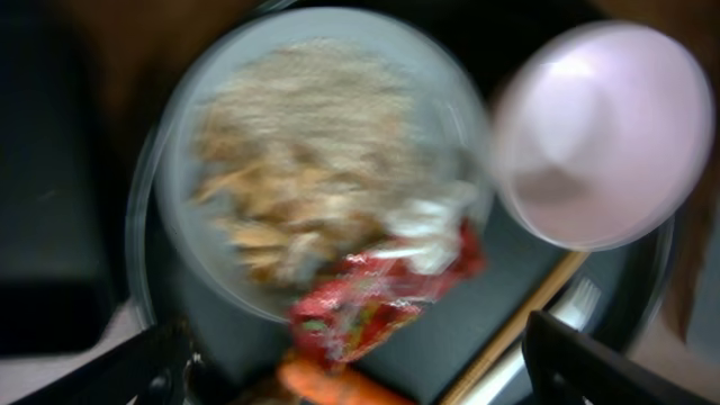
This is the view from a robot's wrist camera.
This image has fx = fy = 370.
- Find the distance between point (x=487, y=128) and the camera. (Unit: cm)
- Somewhere near 21.6 cm.
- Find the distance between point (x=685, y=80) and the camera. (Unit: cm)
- Somewhere near 19.7 cm.
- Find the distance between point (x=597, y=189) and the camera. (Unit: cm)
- Somewhere near 24.5 cm.
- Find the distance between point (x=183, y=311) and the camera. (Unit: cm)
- Somewhere near 24.1 cm.
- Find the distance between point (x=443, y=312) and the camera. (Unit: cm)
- Somewhere near 26.8 cm.
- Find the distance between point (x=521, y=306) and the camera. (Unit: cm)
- Somewhere near 27.6 cm.
